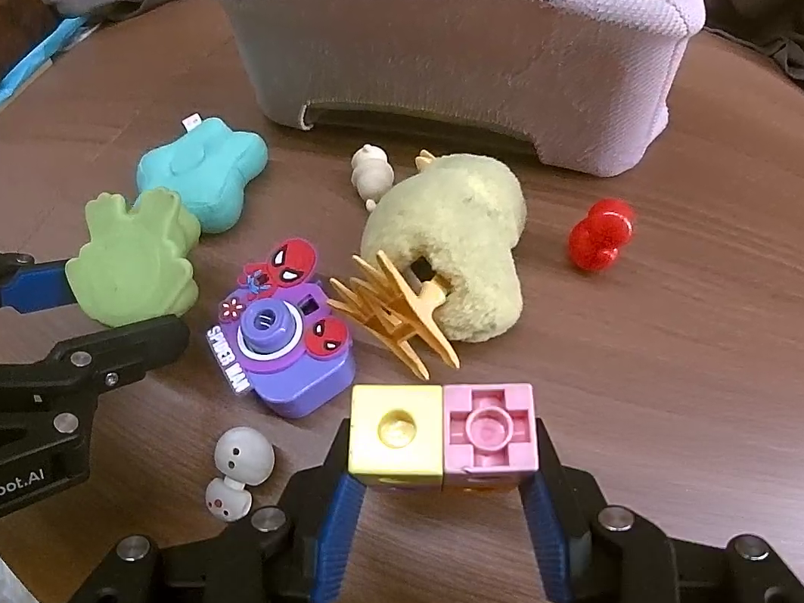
If the items were numbered upward starting from the bottom of the picture, which of the yellow block at 398,430 or the yellow plush chick gets the smaller number?
the yellow block
Treating the picture as a map oriented with north at the top, which is further south: the yellow plush chick or the yellow block at 398,430?
the yellow block
